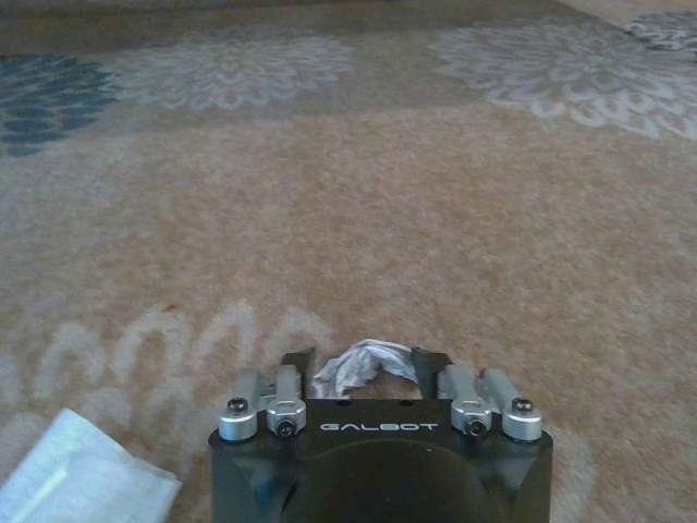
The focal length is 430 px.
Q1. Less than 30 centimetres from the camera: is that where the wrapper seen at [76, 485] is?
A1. Yep

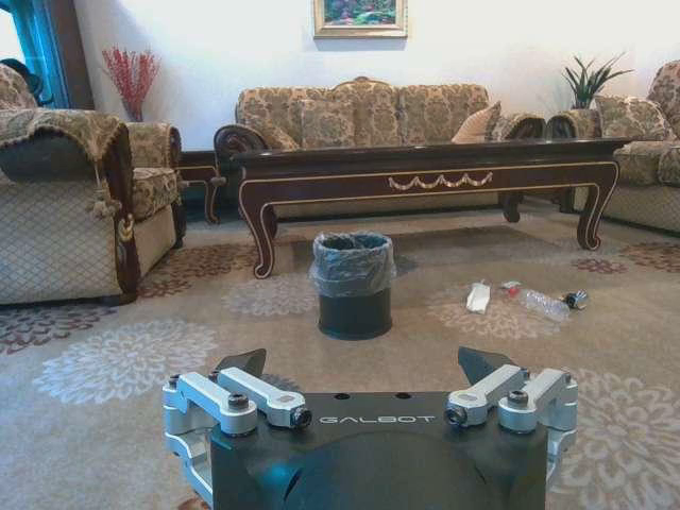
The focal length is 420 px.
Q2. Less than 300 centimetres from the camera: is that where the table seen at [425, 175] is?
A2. Yep

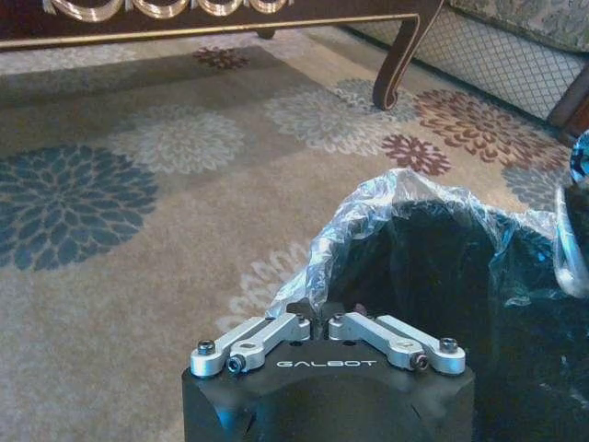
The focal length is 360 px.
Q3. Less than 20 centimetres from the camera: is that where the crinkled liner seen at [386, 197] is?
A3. Nope

